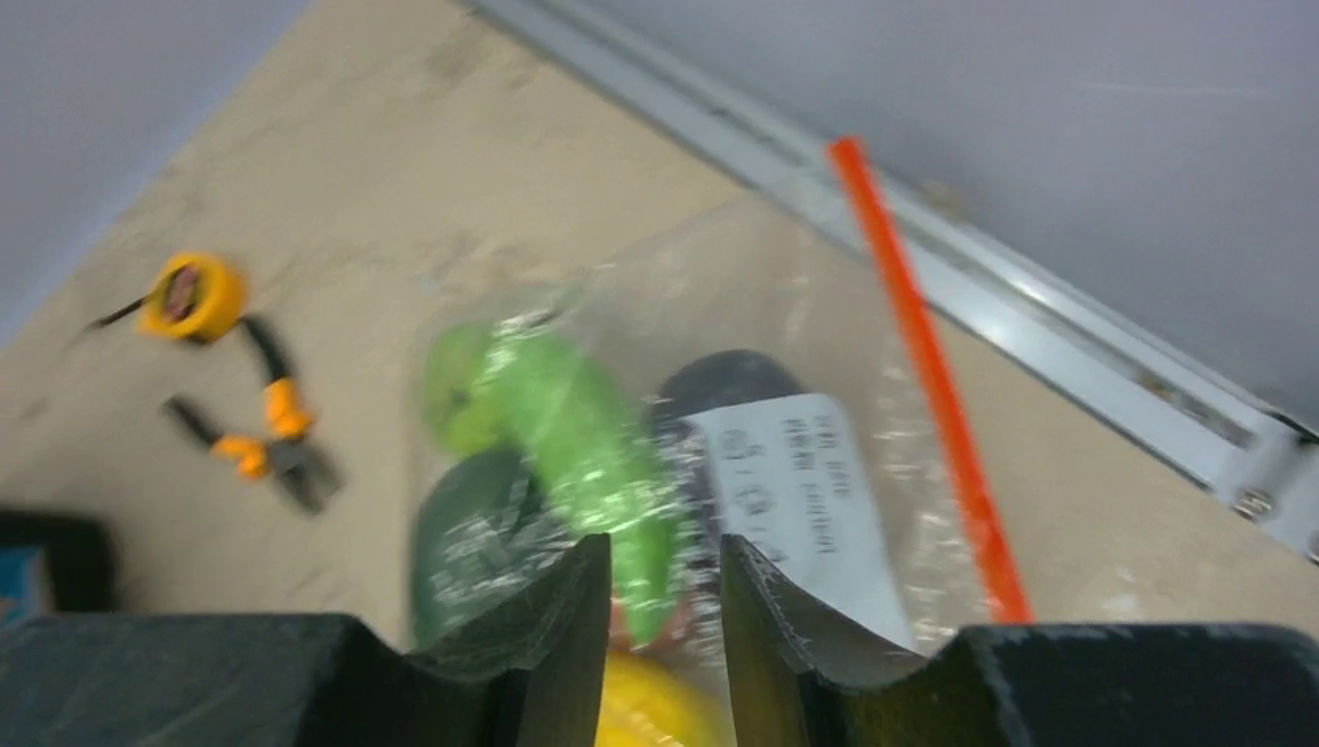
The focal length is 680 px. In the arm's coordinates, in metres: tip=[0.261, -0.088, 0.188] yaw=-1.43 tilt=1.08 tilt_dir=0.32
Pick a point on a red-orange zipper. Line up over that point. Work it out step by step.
Red-orange zipper: at (930, 374)
Going straight down, the gripper lands at: (783, 577)
Offset right in the picture ≈ 0.073 m
Offset up in the picture ≈ 0.089 m
Picture right, in the arm's axes = (cos(yaw), sin(yaw)) = (cos(-1.43), sin(-1.43)) = (0.140, -0.990)
Picture up, in the arm's axes = (-sin(yaw), cos(yaw)) = (0.990, 0.140)
Move = offset right × picture right + offset up × picture up = 0.073 × (0.140, -0.990) + 0.089 × (0.990, 0.140) = (0.098, -0.060) m
Goal = tip + move = (0.261, -0.088) + (0.098, -0.060) = (0.359, -0.148) m
Length of the move = √(0.098² + (-0.060)²) = 0.115 m
Lined up before moving (within 0.02 m)? 0.115 ≥ 0.02, so no
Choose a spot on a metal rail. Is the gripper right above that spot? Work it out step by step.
Metal rail: at (1089, 358)
Going straight down, the gripper lands at: (783, 577)
Offset right in the picture ≈ 0.142 m
Offset up in the picture ≈ 0.093 m
Picture right, in the arm's axes = (cos(yaw), sin(yaw)) = (cos(-1.43), sin(-1.43)) = (0.140, -0.990)
Picture up, in the arm's axes = (-sin(yaw), cos(yaw)) = (0.990, 0.140)
Move = offset right × picture right + offset up × picture up = 0.142 × (0.140, -0.990) + 0.093 × (0.990, 0.140) = (0.112, -0.128) m
Goal = tip + move = (0.261, -0.088) + (0.112, -0.128) = (0.373, -0.216) m
Length of the move = √(0.112² + (-0.128)²) = 0.170 m
Lined up (within 0.02 m)? 0.170 ≥ 0.02, so no
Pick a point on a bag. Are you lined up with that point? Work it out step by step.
Bag: at (778, 312)
Going straight down, the gripper lands at: (783, 577)
Offset right in the picture ≈ 0.005 m
Offset up in the picture ≈ 0.127 m
Picture right, in the arm's axes = (cos(yaw), sin(yaw)) = (cos(-1.43), sin(-1.43)) = (0.140, -0.990)
Picture up, in the arm's axes = (-sin(yaw), cos(yaw)) = (0.990, 0.140)
Move = offset right × picture right + offset up × picture up = 0.005 × (0.140, -0.990) + 0.127 × (0.990, 0.140) = (0.126, 0.013) m
Goal = tip + move = (0.261, -0.088) + (0.126, 0.013) = (0.387, -0.075) m
Length of the move = √(0.126² + 0.013²) = 0.127 m
Lined up (within 0.02 m)? 0.127 ≥ 0.02, so no
